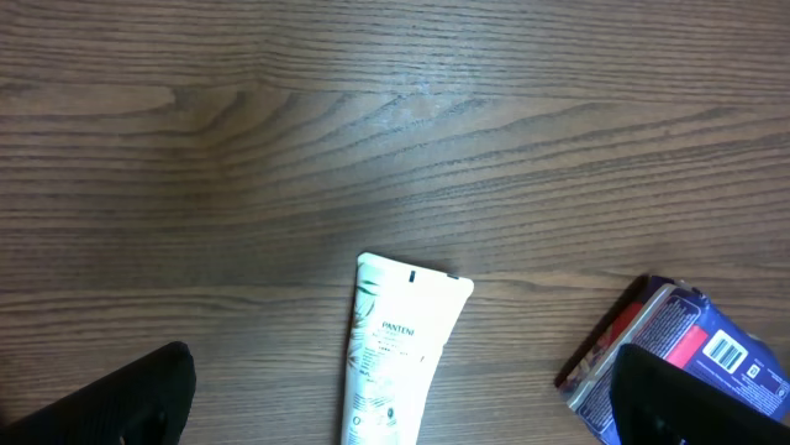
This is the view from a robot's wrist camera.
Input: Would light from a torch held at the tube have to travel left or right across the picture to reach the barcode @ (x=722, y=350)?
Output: Right
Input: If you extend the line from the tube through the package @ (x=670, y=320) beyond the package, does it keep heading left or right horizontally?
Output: Right
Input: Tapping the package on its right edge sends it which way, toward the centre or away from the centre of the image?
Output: Toward the centre
